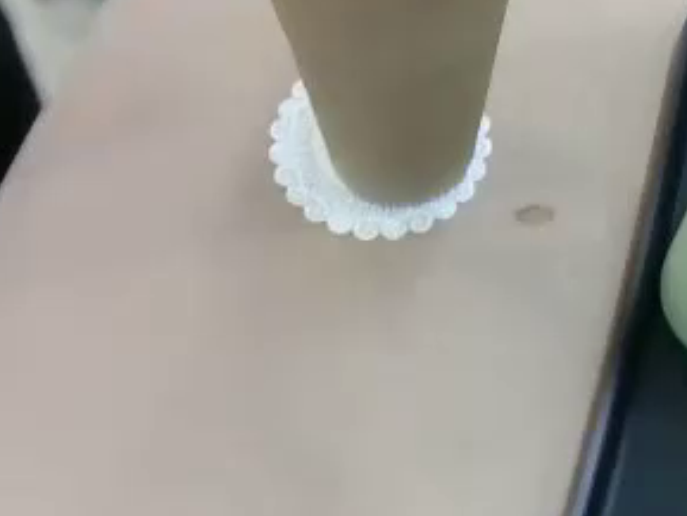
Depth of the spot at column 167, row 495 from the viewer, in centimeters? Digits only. 32.2
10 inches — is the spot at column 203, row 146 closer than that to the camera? No.
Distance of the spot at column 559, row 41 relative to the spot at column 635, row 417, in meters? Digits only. 0.180
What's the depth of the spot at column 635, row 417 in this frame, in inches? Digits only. 12.5
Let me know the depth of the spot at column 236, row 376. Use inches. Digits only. 13.3
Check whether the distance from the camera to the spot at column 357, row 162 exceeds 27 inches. No.
